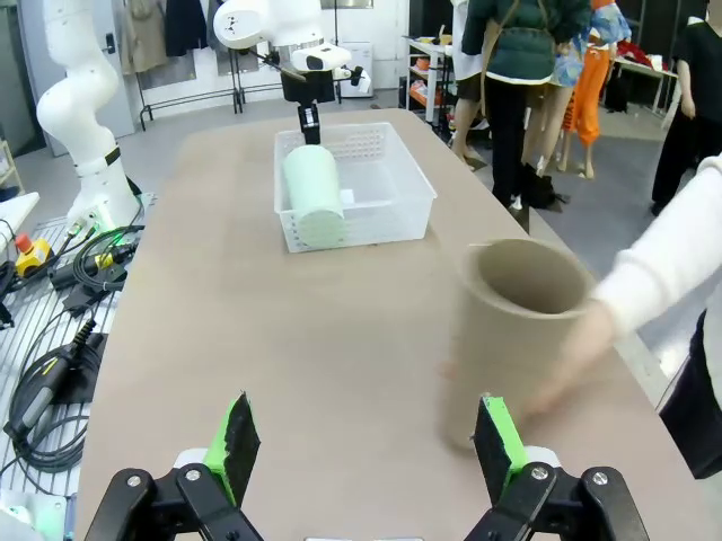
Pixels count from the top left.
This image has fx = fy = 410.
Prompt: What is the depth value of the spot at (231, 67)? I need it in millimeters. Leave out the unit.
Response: 3330

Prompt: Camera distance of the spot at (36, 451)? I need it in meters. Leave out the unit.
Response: 0.43

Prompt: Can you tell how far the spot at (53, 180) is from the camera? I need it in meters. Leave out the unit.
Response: 2.65

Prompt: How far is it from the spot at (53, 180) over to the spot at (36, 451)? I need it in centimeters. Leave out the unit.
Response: 328

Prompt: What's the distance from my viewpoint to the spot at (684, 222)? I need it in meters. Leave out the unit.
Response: 0.30

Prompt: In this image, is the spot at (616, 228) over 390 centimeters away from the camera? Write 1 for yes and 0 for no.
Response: 0

